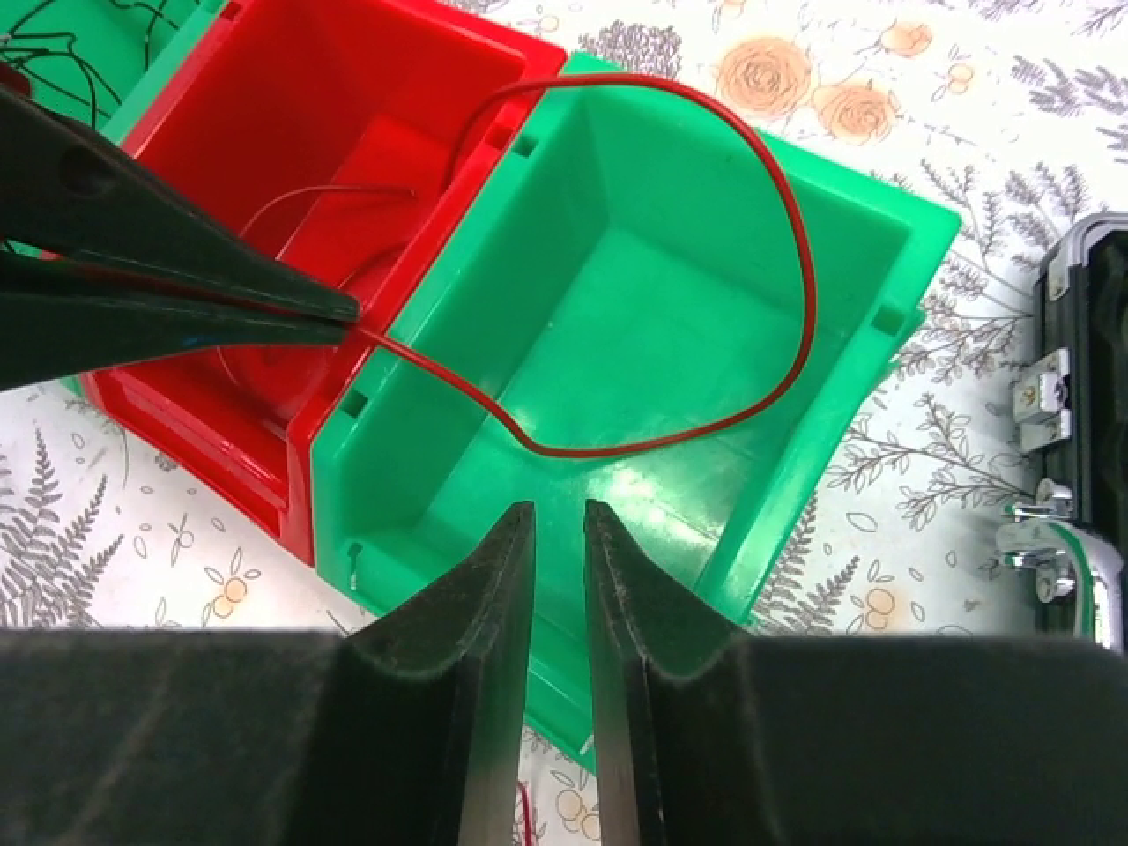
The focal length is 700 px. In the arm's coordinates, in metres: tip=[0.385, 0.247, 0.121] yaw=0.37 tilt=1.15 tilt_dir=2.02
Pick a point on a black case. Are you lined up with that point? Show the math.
Black case: at (1084, 284)
Spot straight below the gripper: (609, 560)
Offset right in the image ≈ 0.149 m
Offset up in the image ≈ 0.078 m
Image right, in the arm's axes = (cos(yaw), sin(yaw)) = (cos(0.37), sin(0.37)) = (0.932, 0.362)
Image up, in the arm's axes = (-sin(yaw), cos(yaw)) = (-0.362, 0.932)
Move = offset right × image right + offset up × image up = 0.149 × (0.932, 0.362) + 0.078 × (-0.362, 0.932) = (0.111, 0.127) m
Target = tip + move = (0.385, 0.247) + (0.111, 0.127) = (0.496, 0.374) m
Length of the move = √(0.111² + 0.127²) = 0.169 m
Lined up (within 0.02 m)? 0.169 ≥ 0.02, so no
